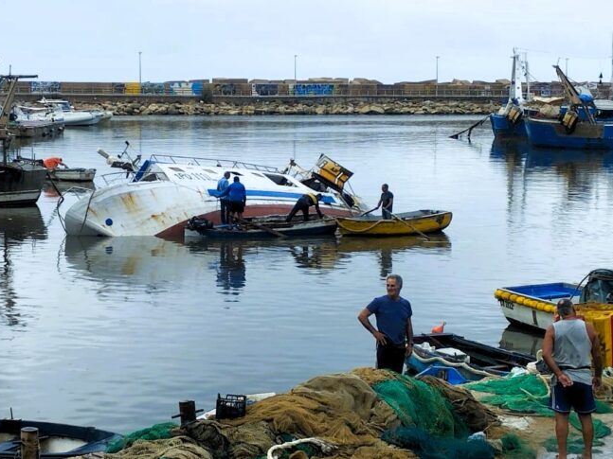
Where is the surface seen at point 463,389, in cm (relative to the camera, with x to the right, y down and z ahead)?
(158, 161, 1236)

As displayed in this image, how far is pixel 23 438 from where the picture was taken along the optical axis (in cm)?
1005

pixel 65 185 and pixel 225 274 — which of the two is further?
pixel 65 185

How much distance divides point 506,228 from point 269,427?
26.0 m

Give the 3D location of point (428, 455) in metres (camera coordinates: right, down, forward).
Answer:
(1.04, 1.94, 10.49)

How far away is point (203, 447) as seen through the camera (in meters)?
10.00

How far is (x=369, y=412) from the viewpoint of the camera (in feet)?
36.6

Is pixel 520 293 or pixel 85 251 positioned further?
pixel 85 251

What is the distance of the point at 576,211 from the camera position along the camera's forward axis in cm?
4030

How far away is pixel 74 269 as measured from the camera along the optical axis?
27.2 meters

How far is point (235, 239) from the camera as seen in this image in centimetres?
3126

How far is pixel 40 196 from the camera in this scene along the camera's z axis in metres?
42.9

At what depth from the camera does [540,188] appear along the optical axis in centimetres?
4971

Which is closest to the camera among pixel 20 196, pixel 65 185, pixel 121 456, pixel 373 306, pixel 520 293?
pixel 121 456

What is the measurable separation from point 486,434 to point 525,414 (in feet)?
3.28

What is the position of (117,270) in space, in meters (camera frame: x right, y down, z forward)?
(-4.24, 0.91, 27.14)

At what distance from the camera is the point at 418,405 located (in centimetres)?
1142

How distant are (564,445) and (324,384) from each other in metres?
2.27

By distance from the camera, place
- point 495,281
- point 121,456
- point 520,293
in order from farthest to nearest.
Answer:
point 495,281, point 520,293, point 121,456

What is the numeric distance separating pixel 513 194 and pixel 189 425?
3800 cm

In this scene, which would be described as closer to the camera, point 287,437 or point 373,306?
point 287,437

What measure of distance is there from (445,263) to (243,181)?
769 cm

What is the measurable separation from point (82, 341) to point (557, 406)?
1075 cm
